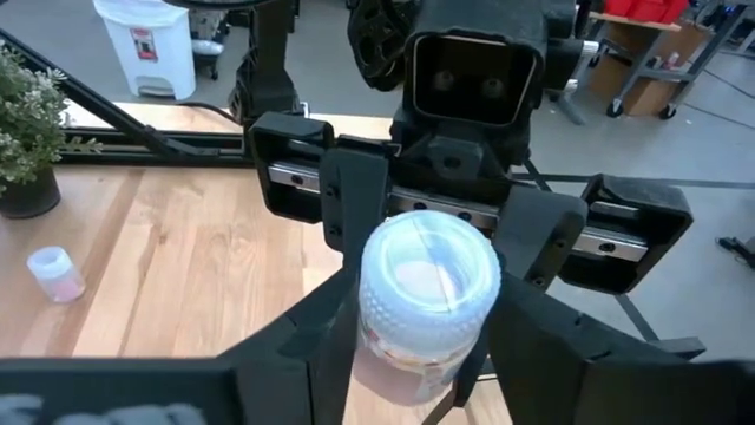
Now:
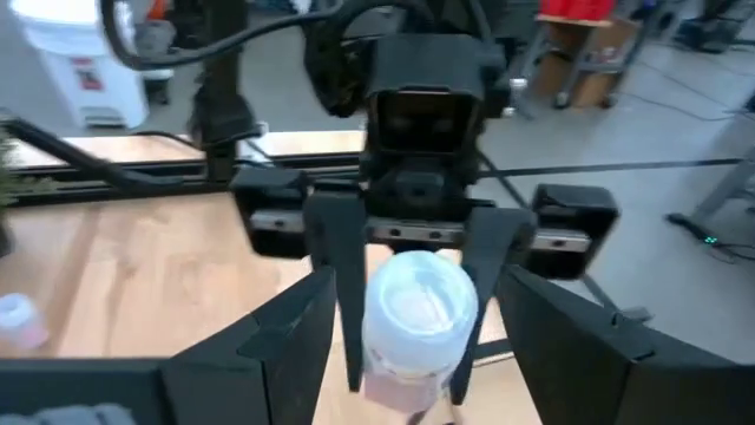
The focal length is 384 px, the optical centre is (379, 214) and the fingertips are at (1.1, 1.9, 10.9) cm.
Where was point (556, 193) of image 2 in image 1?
[614, 185]
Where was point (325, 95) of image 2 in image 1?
[366, 64]
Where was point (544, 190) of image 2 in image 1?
[600, 181]
